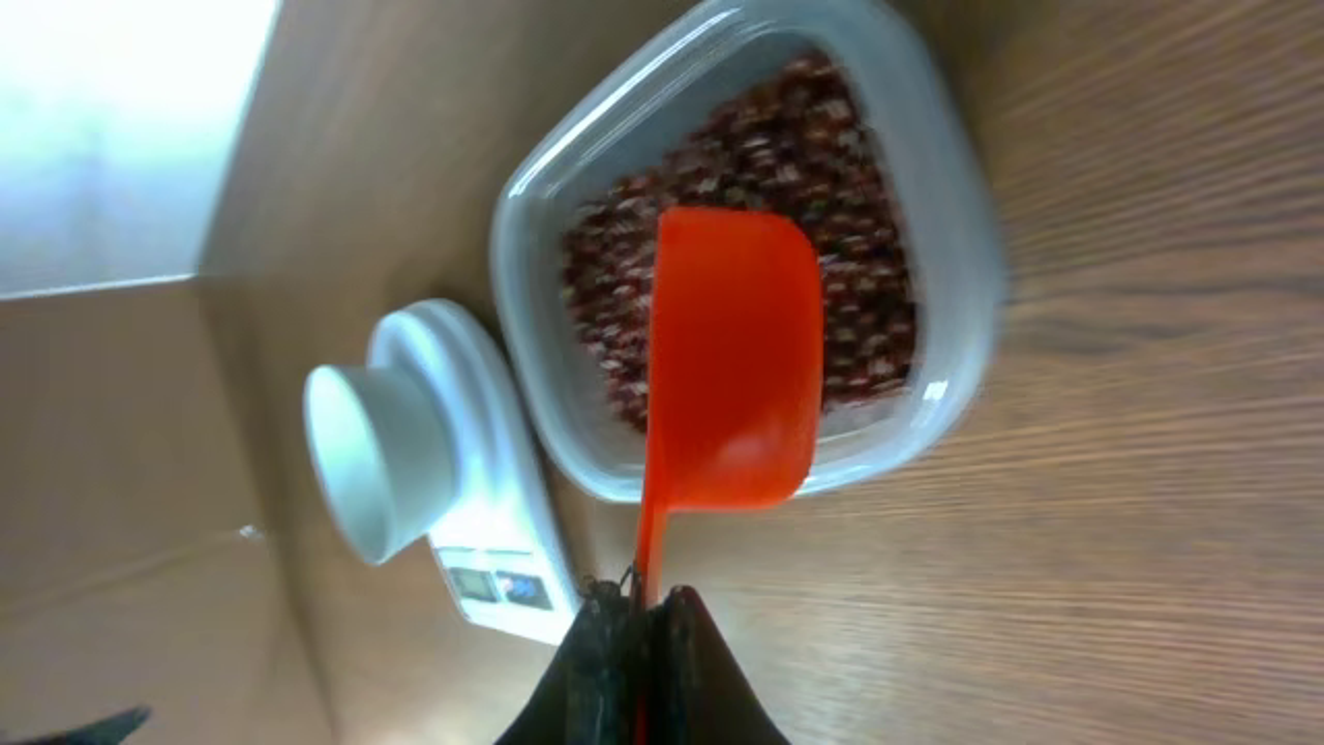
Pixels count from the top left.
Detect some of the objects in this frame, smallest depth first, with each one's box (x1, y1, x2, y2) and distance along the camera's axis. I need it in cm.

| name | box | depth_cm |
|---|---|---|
| clear plastic container | [492, 0, 1007, 501] | 18.5 |
| white cup | [304, 366, 455, 565] | 34.7 |
| white kitchen scale | [304, 300, 579, 644] | 37.3 |

